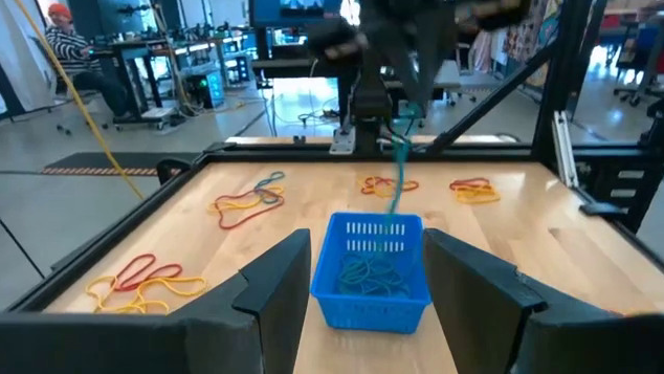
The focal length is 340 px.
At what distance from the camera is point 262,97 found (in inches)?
194.54

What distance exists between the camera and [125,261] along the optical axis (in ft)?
1.529

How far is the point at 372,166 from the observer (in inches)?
28.26

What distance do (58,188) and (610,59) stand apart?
20.345ft

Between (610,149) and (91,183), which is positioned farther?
(91,183)

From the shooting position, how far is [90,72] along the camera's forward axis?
12.950 feet

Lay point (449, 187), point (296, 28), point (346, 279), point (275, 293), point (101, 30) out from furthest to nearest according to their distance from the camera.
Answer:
1. point (101, 30)
2. point (296, 28)
3. point (449, 187)
4. point (346, 279)
5. point (275, 293)

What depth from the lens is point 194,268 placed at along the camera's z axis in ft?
1.458

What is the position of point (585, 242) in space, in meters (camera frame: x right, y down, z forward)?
(0.344, 0.075, 0.450)

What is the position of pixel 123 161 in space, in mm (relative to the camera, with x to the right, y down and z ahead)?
(-1950, -235, 3169)

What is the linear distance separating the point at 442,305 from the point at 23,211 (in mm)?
3296

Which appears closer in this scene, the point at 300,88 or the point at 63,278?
the point at 63,278

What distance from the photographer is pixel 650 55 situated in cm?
346.2

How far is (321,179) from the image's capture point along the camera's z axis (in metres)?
0.672

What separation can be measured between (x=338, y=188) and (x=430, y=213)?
0.587 feet

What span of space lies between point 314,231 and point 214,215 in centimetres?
18.0

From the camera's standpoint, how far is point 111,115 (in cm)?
449.0

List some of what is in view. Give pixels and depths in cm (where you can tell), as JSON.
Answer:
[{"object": "blue-green rubber band", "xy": [400, 135]}, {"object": "blue basket", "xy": [373, 272], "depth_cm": 41.3}]
